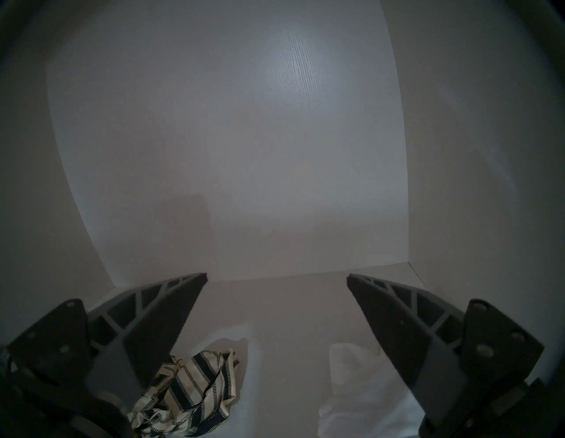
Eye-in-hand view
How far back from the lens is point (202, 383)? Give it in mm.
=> about 279 mm
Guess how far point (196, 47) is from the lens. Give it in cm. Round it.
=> about 40 cm
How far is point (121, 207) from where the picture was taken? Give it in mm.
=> about 569 mm
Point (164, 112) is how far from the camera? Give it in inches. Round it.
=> about 18 in
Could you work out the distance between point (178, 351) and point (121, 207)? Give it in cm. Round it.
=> about 43 cm
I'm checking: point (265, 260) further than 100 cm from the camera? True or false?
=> false
